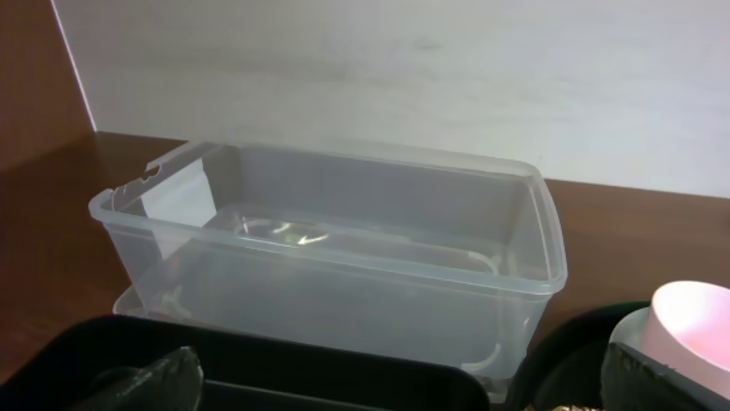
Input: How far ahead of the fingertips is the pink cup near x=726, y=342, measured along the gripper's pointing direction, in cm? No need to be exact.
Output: 13cm
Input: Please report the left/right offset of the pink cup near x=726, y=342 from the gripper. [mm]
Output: 209mm right
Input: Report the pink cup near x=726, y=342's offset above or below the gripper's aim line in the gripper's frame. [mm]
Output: 113mm down
